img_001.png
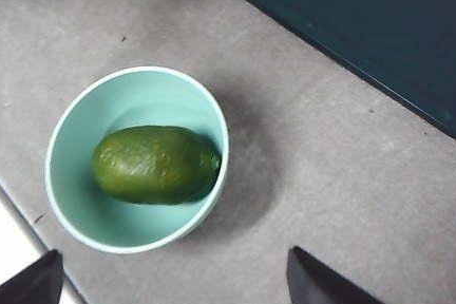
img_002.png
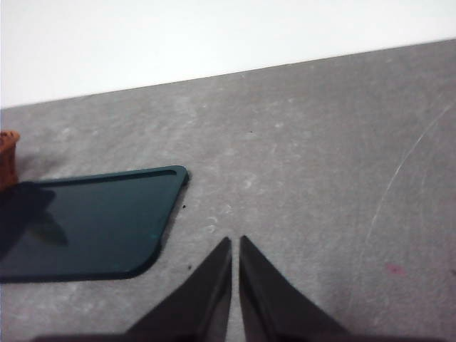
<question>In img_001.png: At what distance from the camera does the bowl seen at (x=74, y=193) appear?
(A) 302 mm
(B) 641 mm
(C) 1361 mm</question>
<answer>(A)</answer>
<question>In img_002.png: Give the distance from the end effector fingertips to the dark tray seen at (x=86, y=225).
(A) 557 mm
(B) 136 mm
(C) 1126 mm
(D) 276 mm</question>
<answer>(D)</answer>
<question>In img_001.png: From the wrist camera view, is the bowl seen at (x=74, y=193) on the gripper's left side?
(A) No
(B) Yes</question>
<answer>(B)</answer>
